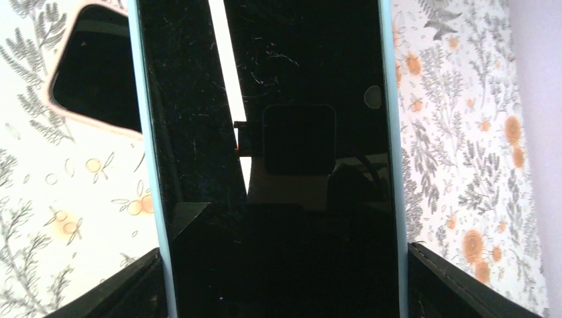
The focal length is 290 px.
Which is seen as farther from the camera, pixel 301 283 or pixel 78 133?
pixel 78 133

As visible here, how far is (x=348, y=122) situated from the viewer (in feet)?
0.266

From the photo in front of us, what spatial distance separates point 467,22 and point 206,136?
0.415 m

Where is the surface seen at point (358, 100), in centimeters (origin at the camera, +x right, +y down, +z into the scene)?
(2.2, -1.7, 8.1)

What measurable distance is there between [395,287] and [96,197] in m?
0.180

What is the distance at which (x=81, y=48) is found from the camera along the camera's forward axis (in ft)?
0.550

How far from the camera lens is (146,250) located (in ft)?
0.626

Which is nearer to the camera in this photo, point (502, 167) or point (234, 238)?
point (234, 238)

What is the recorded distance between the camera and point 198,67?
0.263ft

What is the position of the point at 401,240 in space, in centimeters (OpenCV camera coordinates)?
(3.5, 2.3, 8.3)

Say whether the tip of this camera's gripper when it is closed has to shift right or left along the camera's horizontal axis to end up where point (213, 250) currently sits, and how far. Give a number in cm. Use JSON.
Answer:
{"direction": "left", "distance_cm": 2.2}

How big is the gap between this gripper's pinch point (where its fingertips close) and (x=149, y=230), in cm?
13.4

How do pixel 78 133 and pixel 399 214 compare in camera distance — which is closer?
pixel 399 214

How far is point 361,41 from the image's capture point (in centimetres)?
8.0

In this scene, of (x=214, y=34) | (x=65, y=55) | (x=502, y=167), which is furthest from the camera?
(x=502, y=167)

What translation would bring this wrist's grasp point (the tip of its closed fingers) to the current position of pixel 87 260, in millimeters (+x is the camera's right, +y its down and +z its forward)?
(-124, 28, 81)

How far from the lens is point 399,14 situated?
30.5cm

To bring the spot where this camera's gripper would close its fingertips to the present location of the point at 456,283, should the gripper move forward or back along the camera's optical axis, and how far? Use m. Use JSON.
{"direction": "back", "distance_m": 0.026}

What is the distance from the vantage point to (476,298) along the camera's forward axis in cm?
6.3

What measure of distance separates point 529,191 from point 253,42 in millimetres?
503

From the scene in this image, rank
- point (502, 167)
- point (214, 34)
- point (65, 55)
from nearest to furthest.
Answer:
point (214, 34), point (65, 55), point (502, 167)

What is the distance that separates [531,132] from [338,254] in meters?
0.487

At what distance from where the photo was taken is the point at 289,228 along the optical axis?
0.273 feet

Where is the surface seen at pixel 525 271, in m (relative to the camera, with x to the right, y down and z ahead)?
(0.345, 0.157, 0.401)

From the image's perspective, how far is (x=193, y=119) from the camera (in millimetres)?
81

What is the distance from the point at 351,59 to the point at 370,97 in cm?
1.2

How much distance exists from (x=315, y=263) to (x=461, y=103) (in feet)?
1.159
